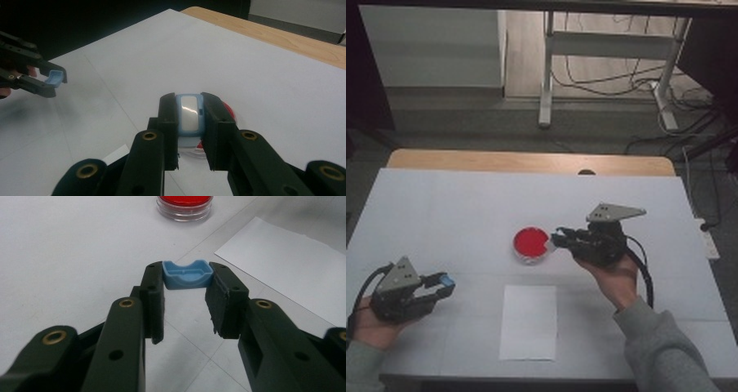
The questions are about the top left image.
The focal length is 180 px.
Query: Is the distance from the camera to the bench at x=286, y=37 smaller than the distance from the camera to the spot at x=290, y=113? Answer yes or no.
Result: no
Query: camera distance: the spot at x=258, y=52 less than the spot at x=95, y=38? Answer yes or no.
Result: yes
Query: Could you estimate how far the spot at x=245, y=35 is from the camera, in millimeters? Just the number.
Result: 380
